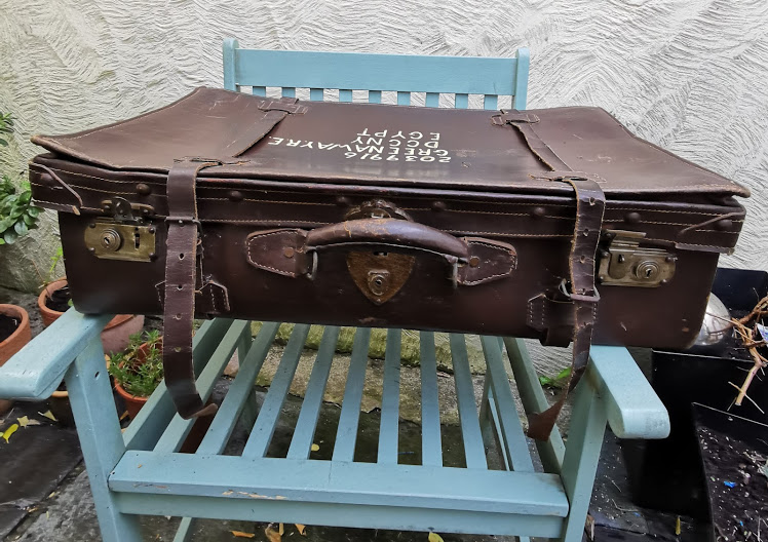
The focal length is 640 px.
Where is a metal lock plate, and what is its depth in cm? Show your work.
Location: (379, 264)
Edge pixels: (374, 199), (382, 303)
Span in pixels = √((382 - 374)² + (303 - 199)²) = 104 px
Real span ≈ 9.3 cm
Distance = focal length × real span / span in pixels = 640 × 9.3 / 104 = 57.2 cm
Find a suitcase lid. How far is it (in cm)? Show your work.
Location: (391, 149)
Edge pixels: (32, 139), (745, 190)
Span in pixels = √((745 - 32)² + (190 - 139)²) = 715 px
Real span ≈ 73.8 cm
Distance = focal length × real span / span in pixels = 640 × 73.8 / 715 = 66.1 cm
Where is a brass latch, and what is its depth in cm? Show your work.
Location: (634, 262)
Edge pixels: (600, 254), (674, 271)
Span in pixels = √((674 - 600)² + (271 - 254)²) = 76 px
Real span ≈ 6.5 cm
Distance = focal length × real span / span in pixels = 640 × 6.5 / 76 = 54.7 cm
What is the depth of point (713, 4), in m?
0.98
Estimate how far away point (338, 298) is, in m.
0.60
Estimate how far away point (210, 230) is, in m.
0.58
